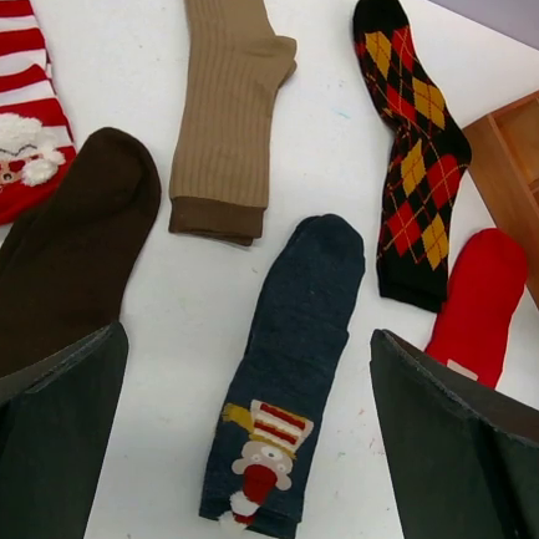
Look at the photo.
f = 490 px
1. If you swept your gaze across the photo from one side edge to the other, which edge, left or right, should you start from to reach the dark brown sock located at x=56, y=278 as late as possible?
right
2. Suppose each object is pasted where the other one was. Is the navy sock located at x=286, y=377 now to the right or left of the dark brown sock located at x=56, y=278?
left
